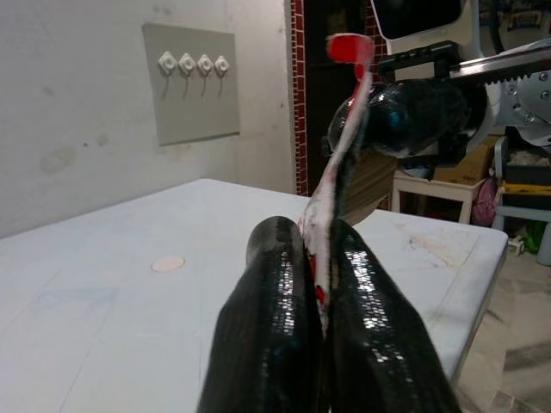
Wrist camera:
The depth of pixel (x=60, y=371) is 32.6 centimeters.
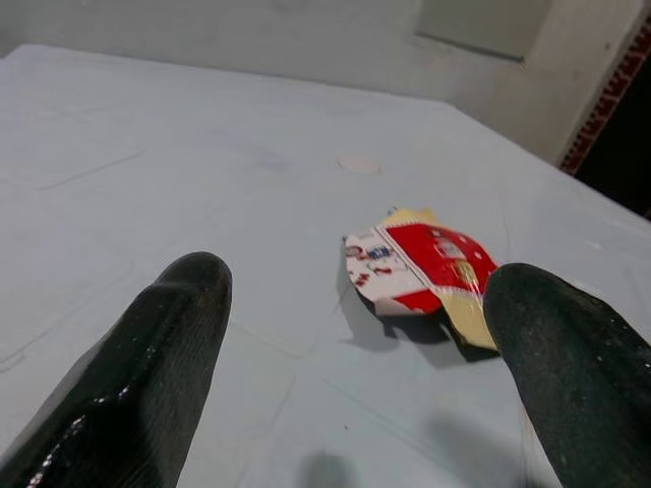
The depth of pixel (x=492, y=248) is 34.9 centimeters.
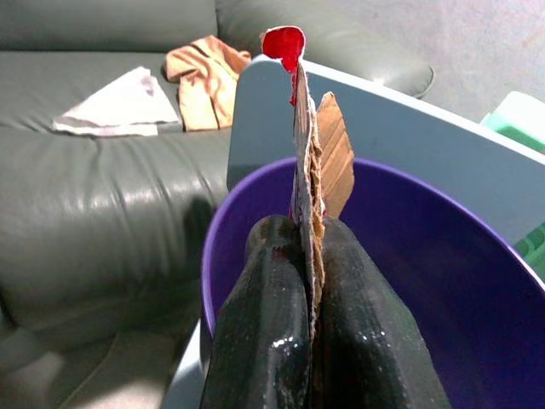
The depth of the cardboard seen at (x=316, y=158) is 7.8 centimeters.
